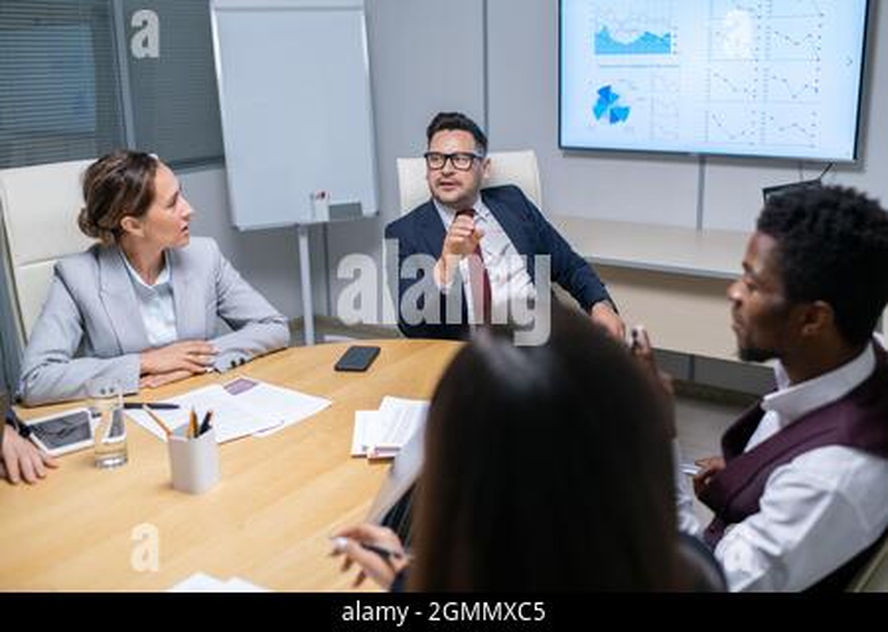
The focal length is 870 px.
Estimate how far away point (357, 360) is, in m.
2.20
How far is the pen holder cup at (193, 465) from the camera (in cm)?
154.4
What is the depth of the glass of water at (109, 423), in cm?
167.8
